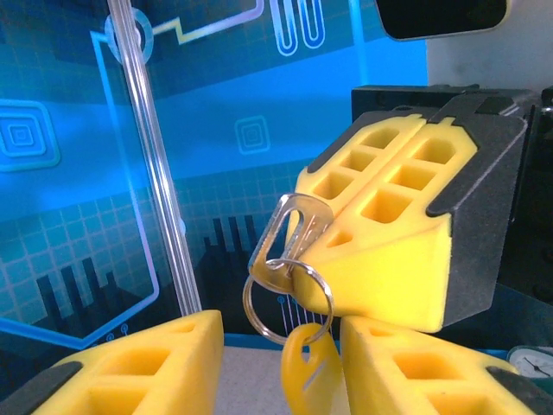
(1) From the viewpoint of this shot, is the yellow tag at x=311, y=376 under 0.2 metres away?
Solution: yes
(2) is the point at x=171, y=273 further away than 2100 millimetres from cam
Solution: no
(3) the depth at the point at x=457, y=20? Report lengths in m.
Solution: approx. 0.101 metres
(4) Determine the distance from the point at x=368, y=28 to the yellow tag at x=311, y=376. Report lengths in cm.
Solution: approx. 63.7 centimetres
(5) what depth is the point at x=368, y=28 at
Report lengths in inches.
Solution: approx. 23.2 inches
